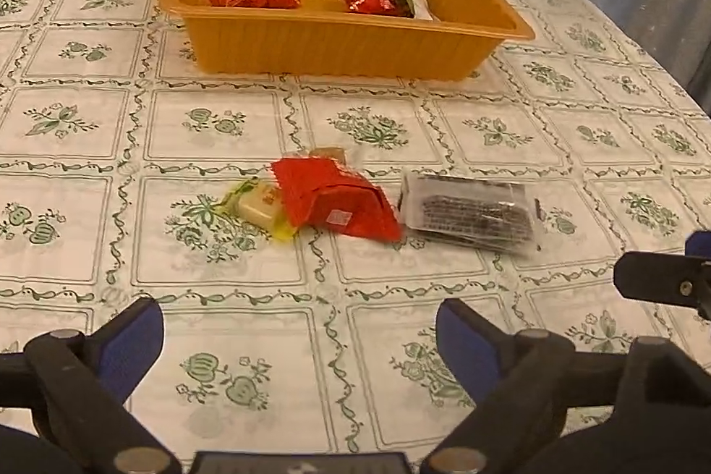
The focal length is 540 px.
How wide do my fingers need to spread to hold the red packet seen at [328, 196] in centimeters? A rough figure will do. 3
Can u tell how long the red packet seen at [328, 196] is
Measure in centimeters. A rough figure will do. 6
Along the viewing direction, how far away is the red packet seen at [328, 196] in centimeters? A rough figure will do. 27
